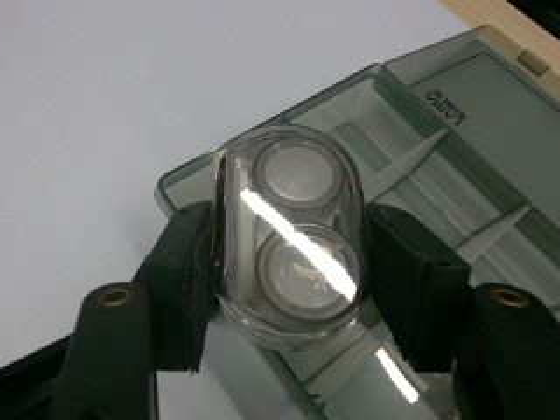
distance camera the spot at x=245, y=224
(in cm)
8.2 cm.
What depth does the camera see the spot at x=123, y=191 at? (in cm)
18.3 cm.
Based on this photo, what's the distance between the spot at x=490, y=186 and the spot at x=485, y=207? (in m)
0.013 m.
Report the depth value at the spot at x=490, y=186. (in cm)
18.1 cm.
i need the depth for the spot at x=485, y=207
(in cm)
19.0 cm.
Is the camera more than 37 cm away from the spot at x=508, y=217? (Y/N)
N.
